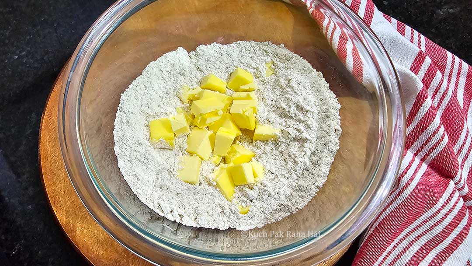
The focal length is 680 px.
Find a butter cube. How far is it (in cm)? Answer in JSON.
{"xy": [225, 183], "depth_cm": 46.2}
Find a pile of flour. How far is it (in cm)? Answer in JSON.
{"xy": [279, 157], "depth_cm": 47.2}
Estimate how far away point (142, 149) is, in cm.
46.8
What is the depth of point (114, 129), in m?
0.480
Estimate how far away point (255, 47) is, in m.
0.498
